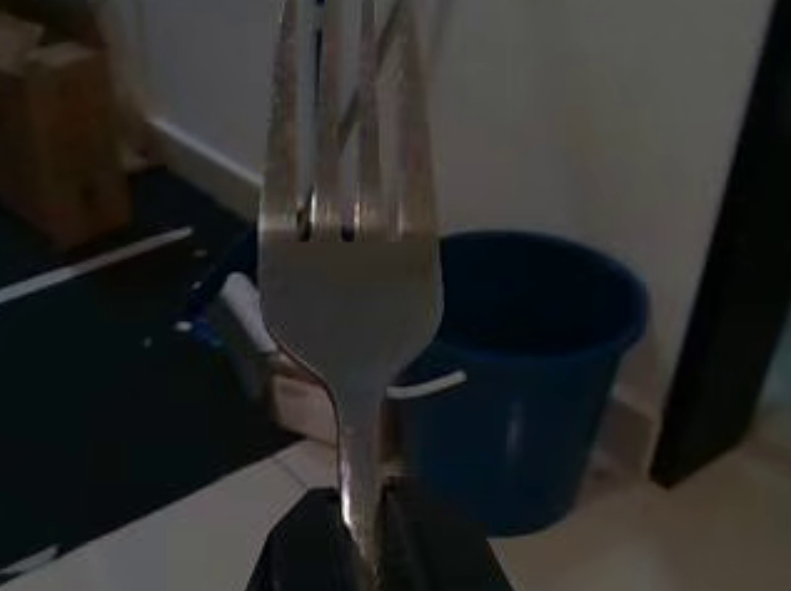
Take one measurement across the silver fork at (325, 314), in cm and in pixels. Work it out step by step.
True span ≈ 2.2 cm
Endpoints: (263, 314), (440, 314)
Span in pixels = 440 − 263 = 177 px
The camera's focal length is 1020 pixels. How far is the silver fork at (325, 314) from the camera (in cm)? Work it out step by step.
Distance = focal length × true span ÷ span in pixels = 1020 × 2.2 ÷ 177 = 12.7 cm
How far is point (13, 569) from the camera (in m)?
1.138
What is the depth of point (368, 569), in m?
0.089
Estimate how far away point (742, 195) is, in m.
1.002
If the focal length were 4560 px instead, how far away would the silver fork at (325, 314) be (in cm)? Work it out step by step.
Distance = focal length × true span ÷ span in pixels = 4560 × 2.2 ÷ 177 = 56.7 cm
